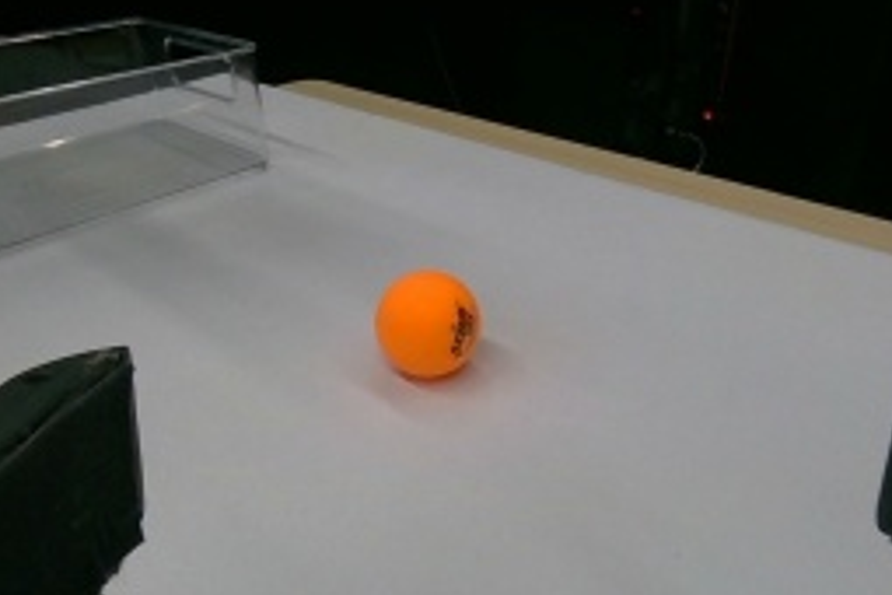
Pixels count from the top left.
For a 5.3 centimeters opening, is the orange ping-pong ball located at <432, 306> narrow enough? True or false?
true
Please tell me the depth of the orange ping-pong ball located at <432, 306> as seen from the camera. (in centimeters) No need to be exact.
about 27 centimeters
